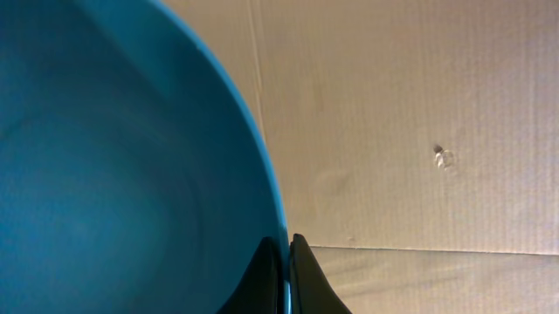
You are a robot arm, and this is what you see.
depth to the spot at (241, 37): 341mm.
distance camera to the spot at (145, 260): 132mm.
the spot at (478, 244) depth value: 291mm.
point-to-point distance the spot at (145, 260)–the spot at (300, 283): 99mm.
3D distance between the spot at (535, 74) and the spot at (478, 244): 171mm.
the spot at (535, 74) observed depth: 251mm.
